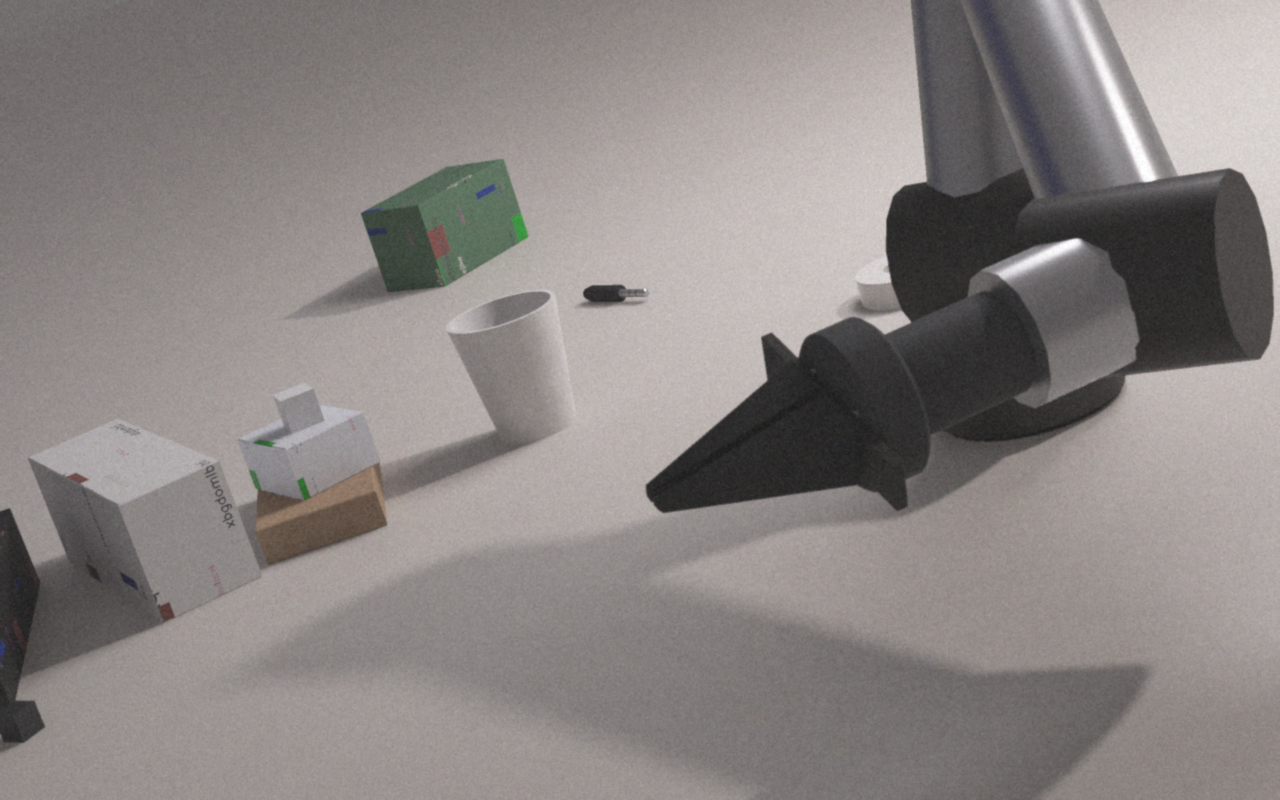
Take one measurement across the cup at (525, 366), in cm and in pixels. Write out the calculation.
Actual size: about 6.3 cm
Edges: (472, 382), (565, 354)
Size in the image = sqrt((565 - 472)^2 + (382 - 354)^2) = 97 px
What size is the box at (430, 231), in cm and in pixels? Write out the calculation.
Actual size: about 13.6 cm
Edges: (374, 251), (517, 202)
Size in the image = sqrt((517 - 374)^2 + (251 - 202)^2) = 151 px
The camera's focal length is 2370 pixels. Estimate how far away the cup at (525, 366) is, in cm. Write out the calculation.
Distance from the camera = focal length * actual size / size in the image = 2370 * 6.3 / 97 = 153.9 cm
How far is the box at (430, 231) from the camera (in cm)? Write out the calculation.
Distance from the camera = focal length * actual size / size in the image = 2370 * 13.6 / 151 = 213.5 cm
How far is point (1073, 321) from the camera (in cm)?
98.1
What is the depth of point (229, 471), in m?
1.687
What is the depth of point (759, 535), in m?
1.267
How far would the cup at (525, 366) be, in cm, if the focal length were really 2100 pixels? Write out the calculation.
Distance from the camera = focal length * actual size / size in the image = 2100 * 6.3 / 97 = 136.4 cm
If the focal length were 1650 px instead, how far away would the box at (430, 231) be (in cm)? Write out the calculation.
Distance from the camera = focal length * actual size / size in the image = 1650 * 13.6 / 151 = 148.6 cm
